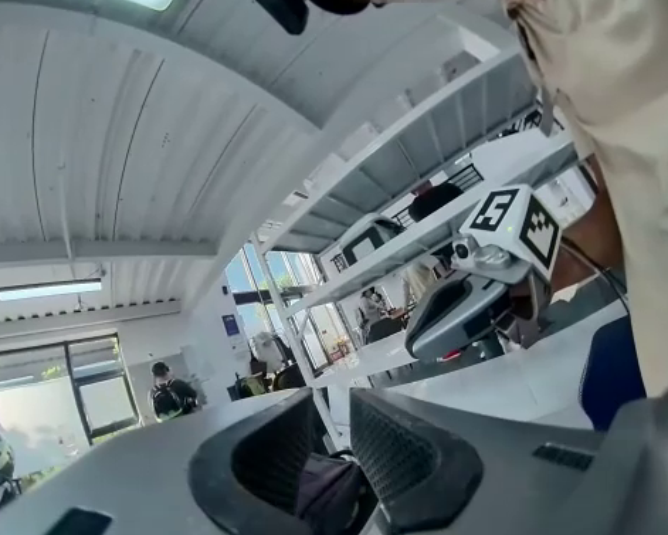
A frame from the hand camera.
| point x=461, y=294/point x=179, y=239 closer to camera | Point x=461, y=294. |
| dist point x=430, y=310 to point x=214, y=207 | 2.51 m. |
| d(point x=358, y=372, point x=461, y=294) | 0.84 m. |
